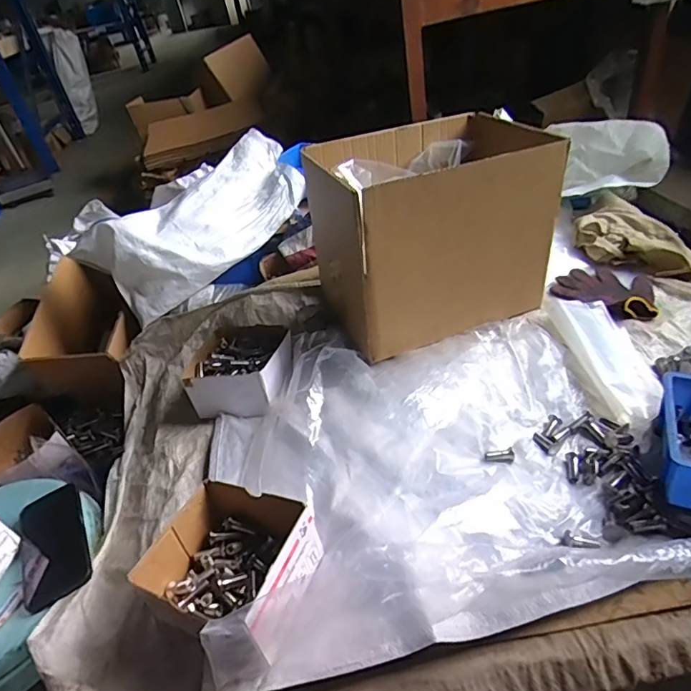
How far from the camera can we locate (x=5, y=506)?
2.326 feet

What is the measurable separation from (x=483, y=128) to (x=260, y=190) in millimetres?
498

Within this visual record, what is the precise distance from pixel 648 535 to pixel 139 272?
0.911 metres

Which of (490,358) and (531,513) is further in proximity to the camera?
(490,358)

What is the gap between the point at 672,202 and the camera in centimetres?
155.7

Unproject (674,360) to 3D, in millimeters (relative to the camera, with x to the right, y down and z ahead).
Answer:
(460, 21, 697)

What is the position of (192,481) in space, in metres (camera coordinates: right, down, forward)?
(-0.211, 0.188, 0.690)

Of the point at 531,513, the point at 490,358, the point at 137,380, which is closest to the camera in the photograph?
the point at 531,513

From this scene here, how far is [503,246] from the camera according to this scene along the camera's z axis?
75.3 cm

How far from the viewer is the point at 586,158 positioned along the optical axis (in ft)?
3.325

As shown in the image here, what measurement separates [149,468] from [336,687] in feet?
1.368

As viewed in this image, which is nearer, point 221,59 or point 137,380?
point 137,380

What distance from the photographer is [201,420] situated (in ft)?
2.607

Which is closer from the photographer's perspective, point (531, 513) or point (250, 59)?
point (531, 513)

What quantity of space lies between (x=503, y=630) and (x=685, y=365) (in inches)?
17.01

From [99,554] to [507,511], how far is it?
0.520 meters

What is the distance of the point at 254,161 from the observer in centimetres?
111.0

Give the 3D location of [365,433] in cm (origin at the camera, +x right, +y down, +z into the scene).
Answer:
(2.6, 11.8, 67.4)

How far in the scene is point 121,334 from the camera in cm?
98.3

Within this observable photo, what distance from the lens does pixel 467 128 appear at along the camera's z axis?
865 millimetres

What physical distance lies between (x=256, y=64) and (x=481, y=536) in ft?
8.146

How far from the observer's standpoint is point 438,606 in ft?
1.575

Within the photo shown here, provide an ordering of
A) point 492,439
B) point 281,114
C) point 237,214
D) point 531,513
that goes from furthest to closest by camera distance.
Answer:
point 281,114 → point 237,214 → point 492,439 → point 531,513
